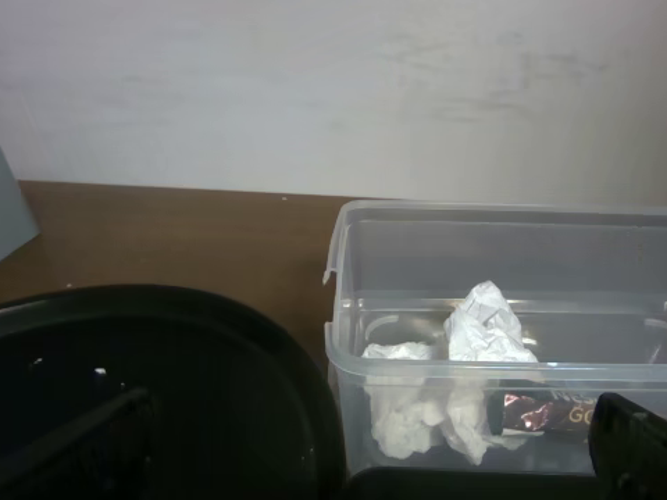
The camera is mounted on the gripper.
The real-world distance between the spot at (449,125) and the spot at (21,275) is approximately fifty centimetres.
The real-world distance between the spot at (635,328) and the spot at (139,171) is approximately sixty-four centimetres.
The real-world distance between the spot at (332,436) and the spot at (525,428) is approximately eleven centimetres.
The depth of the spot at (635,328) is thirty-seven centimetres.
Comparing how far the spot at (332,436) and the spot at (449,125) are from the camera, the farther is the spot at (449,125).
